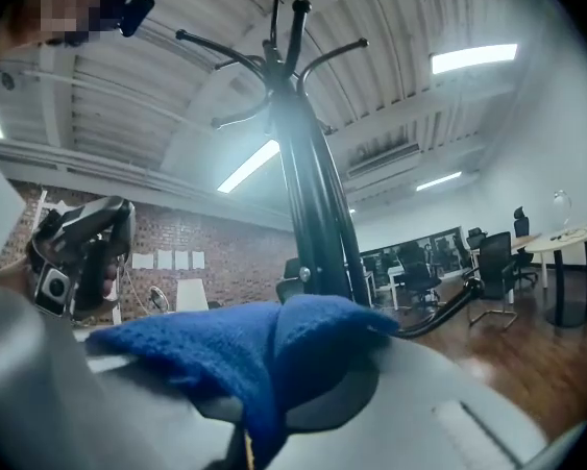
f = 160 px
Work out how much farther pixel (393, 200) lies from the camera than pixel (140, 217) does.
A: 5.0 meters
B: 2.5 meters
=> B
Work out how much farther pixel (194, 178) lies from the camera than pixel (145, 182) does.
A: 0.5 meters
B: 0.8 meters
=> B
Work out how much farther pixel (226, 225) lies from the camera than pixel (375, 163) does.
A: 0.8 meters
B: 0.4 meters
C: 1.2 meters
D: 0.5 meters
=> D
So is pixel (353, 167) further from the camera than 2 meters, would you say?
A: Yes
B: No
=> A
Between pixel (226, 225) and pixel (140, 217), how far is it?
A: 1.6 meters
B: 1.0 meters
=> A
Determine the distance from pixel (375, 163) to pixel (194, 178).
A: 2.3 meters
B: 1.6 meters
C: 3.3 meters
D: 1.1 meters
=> C
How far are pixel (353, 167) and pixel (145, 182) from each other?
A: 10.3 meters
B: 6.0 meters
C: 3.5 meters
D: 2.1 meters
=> C
